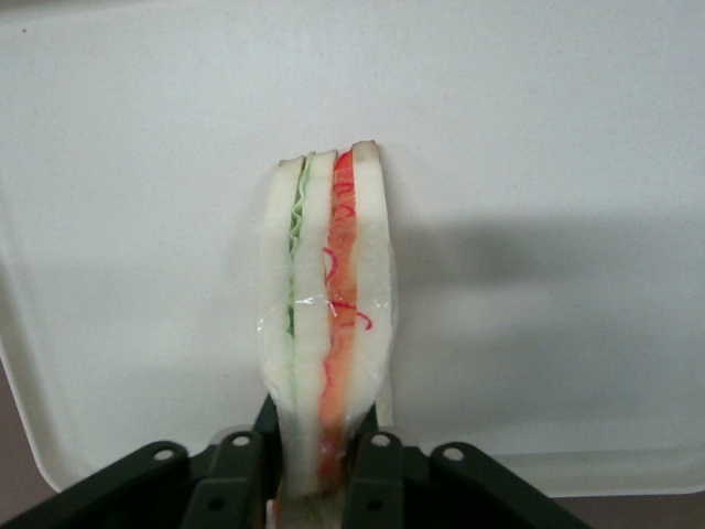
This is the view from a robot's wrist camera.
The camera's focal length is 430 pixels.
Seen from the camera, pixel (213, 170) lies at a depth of 204 mm.
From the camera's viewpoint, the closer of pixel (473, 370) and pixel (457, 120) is pixel (457, 120).
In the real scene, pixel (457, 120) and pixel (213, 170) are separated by 116 mm, point to point.
